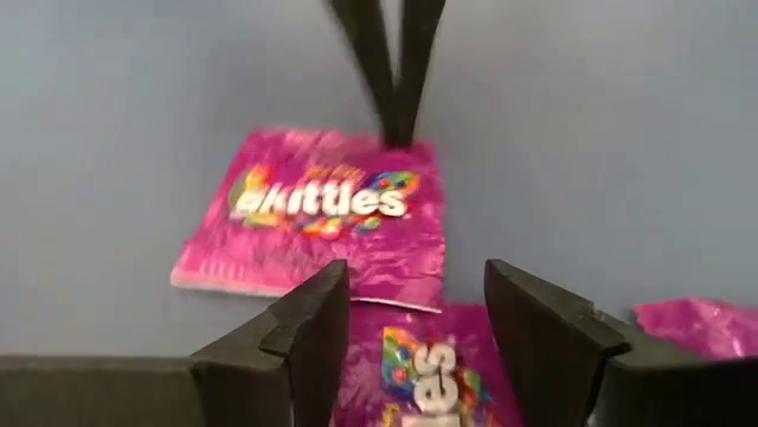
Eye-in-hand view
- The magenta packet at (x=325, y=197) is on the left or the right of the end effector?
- left
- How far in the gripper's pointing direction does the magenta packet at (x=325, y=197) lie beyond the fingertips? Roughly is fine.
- 3 centimetres
